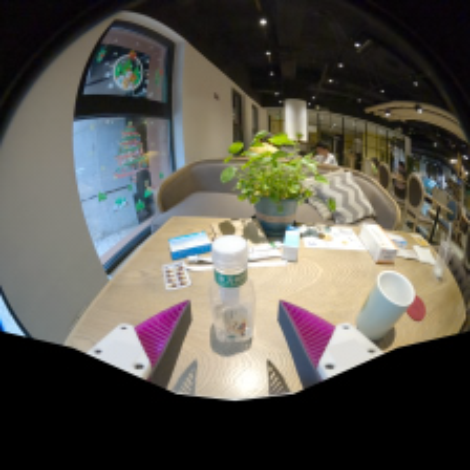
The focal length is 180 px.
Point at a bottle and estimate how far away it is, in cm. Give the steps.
Position in the image: (231, 294)
Edge pixels: (210, 288), (252, 288)
Size in the image = 252 - 210 = 42 px
Physical size ≈ 5.0 cm
Distance from the camera = focal length * physical size / size in the image = 180 * 5.0 / 42 = 21.4 cm
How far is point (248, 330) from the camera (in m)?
0.234
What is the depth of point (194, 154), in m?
1.837
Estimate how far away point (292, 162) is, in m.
0.451
